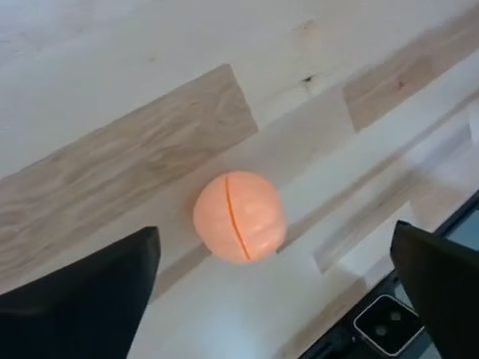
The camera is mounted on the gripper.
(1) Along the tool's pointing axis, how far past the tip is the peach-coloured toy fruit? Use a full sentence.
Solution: Ignoring sideways offset, the peach-coloured toy fruit is ahead of the fingertips along the approach axis by 5.3 centimetres.
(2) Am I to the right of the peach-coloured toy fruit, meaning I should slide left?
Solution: yes
